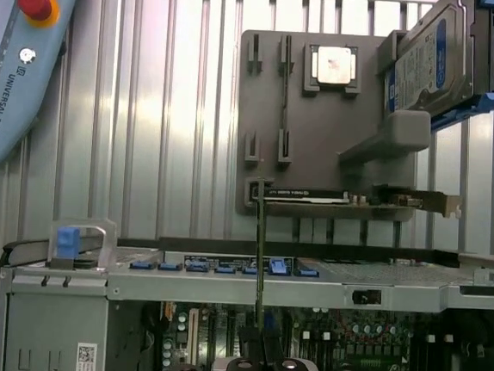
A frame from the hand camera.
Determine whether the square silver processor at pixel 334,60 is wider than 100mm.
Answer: no
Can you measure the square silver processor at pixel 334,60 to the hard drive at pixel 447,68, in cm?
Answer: 13.5cm
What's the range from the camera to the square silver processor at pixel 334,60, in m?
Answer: 0.381m
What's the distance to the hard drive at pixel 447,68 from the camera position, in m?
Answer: 0.275m
